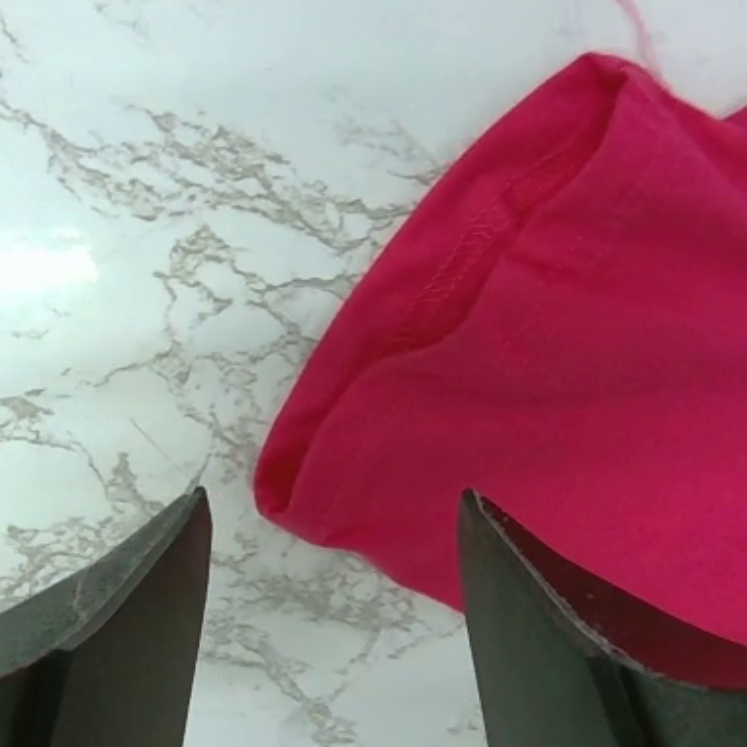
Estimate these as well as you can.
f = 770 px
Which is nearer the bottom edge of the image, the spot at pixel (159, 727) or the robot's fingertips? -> The spot at pixel (159, 727)
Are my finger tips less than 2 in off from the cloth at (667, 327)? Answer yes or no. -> No
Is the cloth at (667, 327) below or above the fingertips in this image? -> Above
